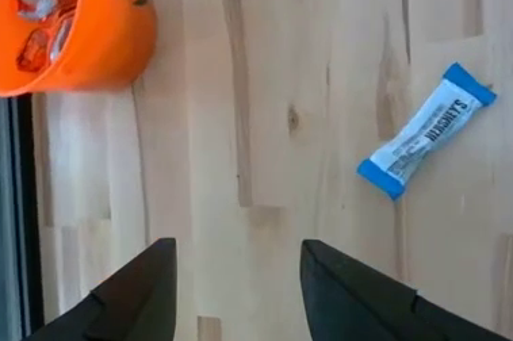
Operator: Direction check: does moving the orange bucket located at [45, 8] to the blue candy mean going left or right in the image?
Robot: Right
Operator: Which way does the orange bucket located at [45, 8] have to go in the picture to reach the blue candy? Up or down?
Robot: Down
